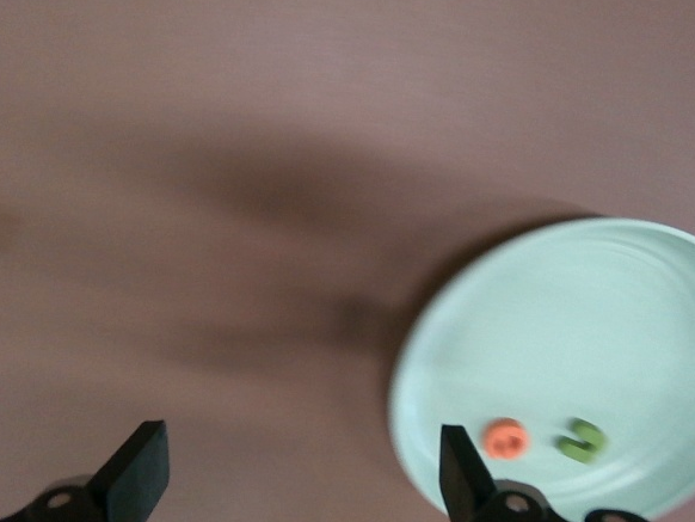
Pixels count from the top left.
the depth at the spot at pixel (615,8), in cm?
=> 21.4 centimetres
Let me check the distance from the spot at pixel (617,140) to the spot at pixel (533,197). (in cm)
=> 4.9 centimetres
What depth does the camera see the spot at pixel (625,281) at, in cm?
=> 24.8 centimetres
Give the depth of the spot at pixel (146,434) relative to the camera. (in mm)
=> 135 millimetres
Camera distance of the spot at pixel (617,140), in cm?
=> 23.1 centimetres
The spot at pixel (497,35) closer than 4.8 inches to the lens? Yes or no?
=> no
